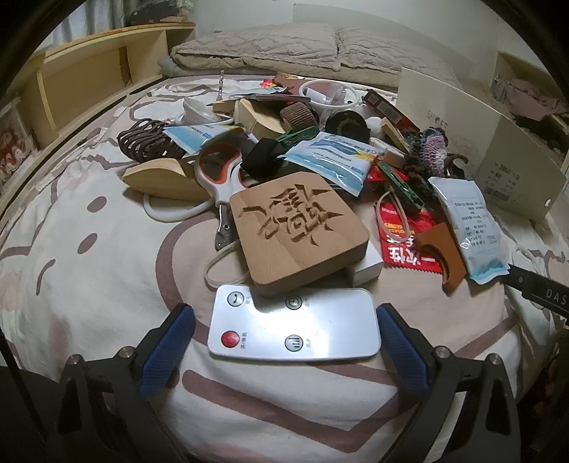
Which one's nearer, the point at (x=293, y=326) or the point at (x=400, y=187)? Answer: The point at (x=293, y=326), by the look of it.
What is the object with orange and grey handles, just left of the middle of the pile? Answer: It is a pair of scissors.
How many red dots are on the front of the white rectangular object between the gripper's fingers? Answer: There is one red dot on it.
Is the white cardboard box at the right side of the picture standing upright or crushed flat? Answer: The white box is standing upright.
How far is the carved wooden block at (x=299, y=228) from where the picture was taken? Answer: The carved wooden block at (x=299, y=228) sits about 107 mm away.
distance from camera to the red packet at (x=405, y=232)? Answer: Looks like 135 mm.
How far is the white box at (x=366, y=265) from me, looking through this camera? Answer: That's 104 mm.
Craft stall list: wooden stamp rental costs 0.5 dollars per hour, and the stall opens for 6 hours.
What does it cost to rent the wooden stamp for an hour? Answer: 0.5 dollars
